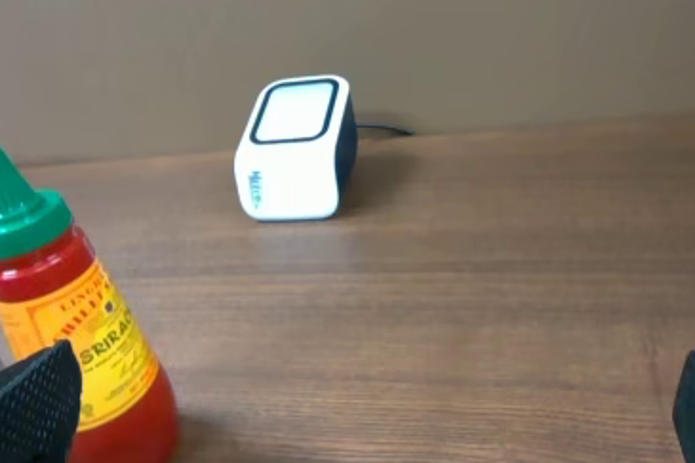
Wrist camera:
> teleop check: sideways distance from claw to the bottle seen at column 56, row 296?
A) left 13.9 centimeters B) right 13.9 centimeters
A)
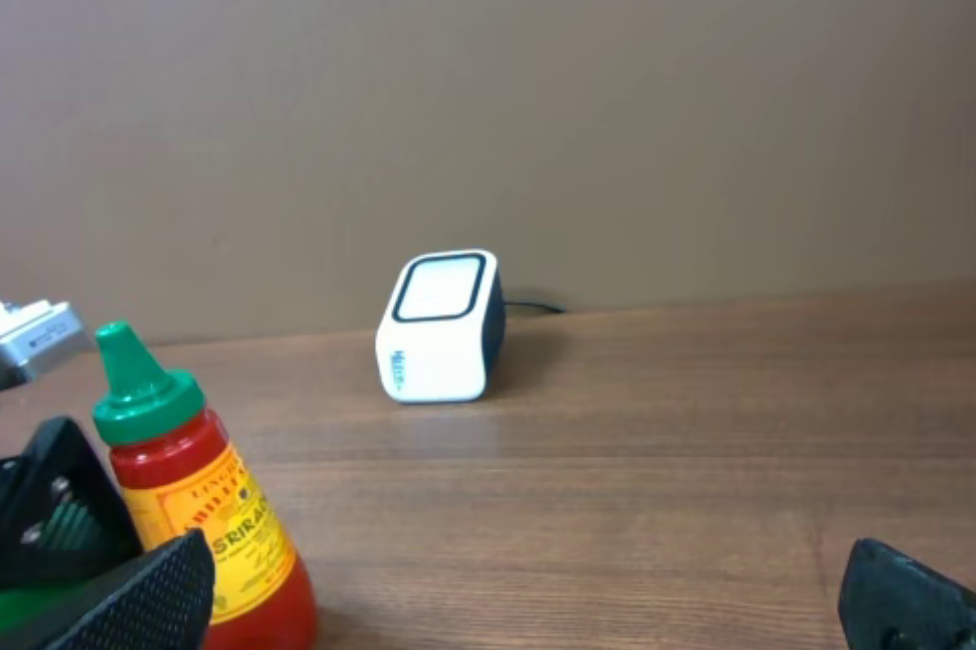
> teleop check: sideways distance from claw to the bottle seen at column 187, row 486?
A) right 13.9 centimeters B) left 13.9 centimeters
B)
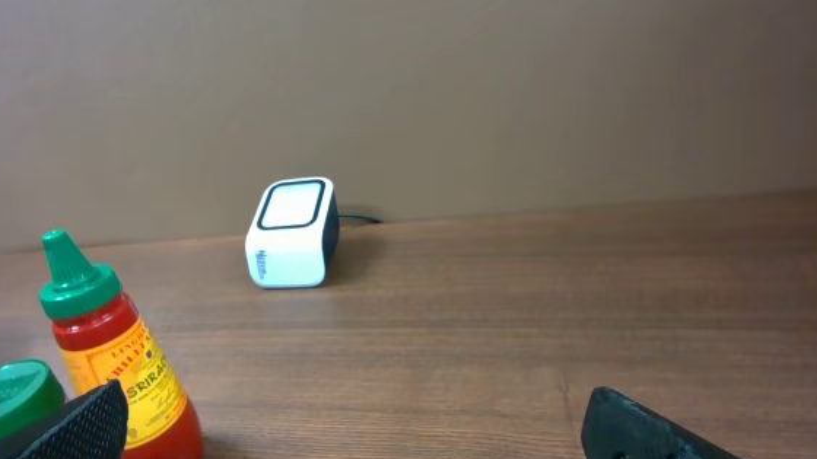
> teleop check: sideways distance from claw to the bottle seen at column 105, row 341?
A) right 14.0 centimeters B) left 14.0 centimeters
B)
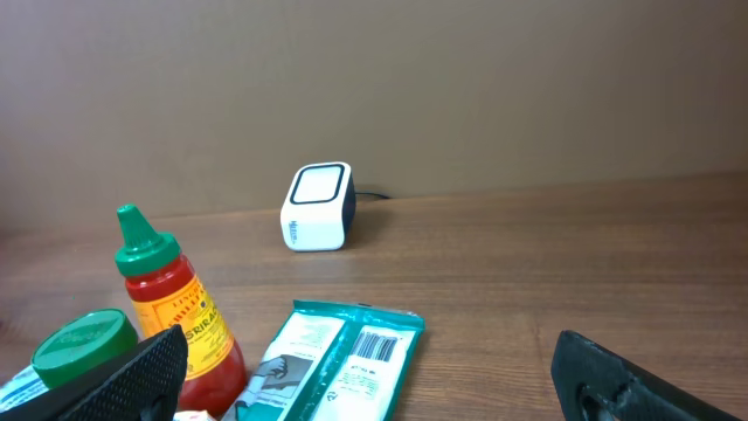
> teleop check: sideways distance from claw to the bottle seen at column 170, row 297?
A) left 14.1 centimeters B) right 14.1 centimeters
A)
